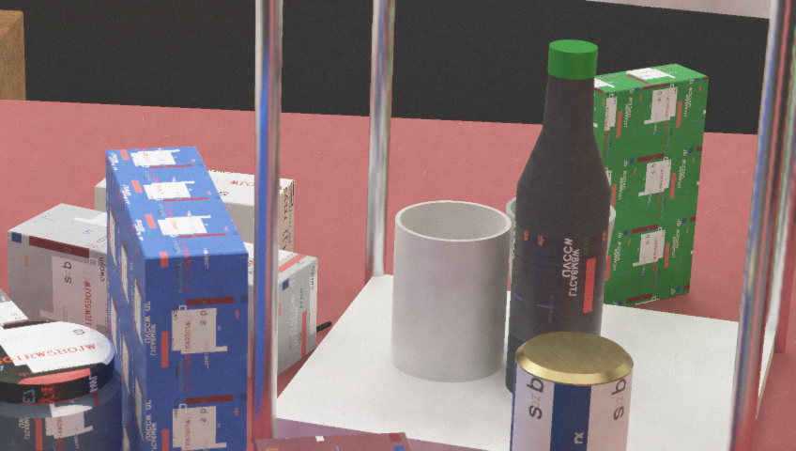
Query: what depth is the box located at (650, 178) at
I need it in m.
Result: approximately 1.50 m
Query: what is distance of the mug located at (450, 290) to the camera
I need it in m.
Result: approximately 1.33 m
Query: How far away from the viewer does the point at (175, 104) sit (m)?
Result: approximately 4.11 m
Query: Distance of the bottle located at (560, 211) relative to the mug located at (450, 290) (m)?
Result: approximately 0.10 m
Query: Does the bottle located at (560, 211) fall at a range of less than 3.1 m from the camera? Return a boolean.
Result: true
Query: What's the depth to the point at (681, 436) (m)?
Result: approximately 1.29 m
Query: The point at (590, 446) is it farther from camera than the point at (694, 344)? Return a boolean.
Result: false
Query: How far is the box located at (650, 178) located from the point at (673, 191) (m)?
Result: approximately 0.03 m
